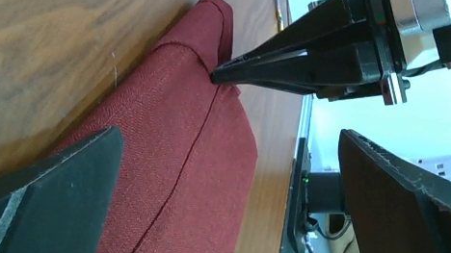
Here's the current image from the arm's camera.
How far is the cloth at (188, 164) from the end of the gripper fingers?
approx. 9.3 centimeters

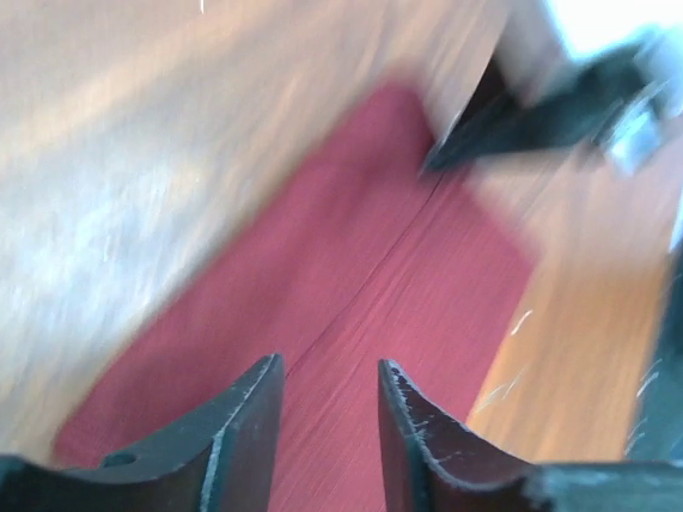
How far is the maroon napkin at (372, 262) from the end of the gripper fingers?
approx. 12.6 centimeters

